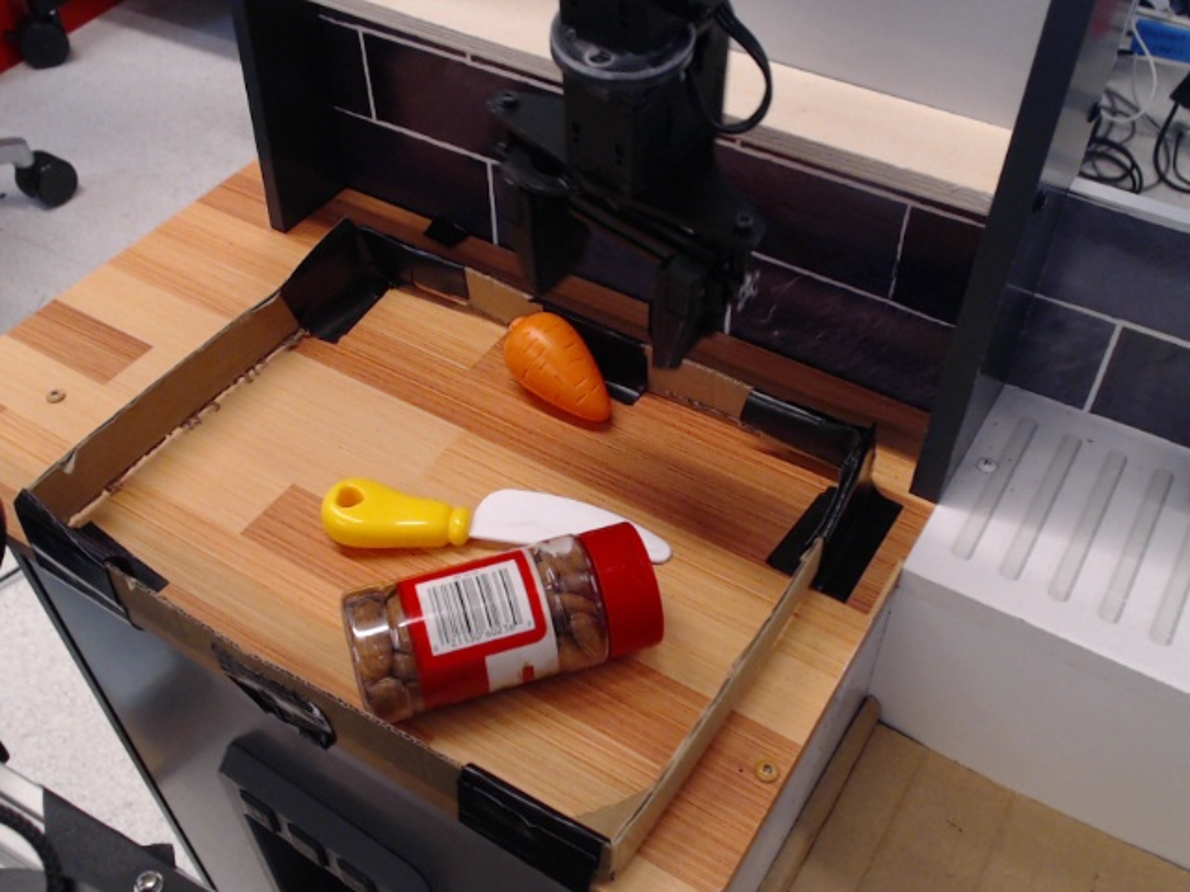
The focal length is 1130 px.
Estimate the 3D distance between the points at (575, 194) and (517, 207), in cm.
2.1
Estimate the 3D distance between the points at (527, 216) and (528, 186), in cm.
1.0
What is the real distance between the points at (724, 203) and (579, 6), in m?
0.072
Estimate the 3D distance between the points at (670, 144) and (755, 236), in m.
0.038
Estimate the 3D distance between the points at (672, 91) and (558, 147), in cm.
4.7
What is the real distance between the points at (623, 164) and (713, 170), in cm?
3.2
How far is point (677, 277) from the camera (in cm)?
34.0
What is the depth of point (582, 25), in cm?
30.1
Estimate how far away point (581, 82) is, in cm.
30.3
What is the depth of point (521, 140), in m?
0.373
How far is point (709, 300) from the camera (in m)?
0.352
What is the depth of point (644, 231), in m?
0.354
